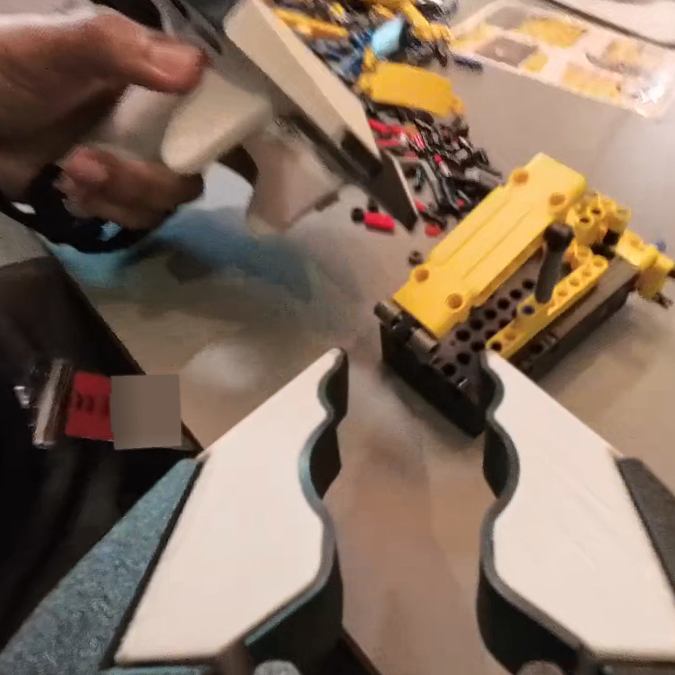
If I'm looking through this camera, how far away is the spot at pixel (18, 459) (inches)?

11.8 in.

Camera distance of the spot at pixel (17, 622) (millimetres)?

271 mm.

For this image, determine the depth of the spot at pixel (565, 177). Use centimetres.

17.8 cm.

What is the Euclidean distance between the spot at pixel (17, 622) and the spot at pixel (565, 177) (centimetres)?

32.8 cm.

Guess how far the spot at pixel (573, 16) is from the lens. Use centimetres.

48.1 cm.

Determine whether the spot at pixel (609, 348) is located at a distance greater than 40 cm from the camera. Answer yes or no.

No.

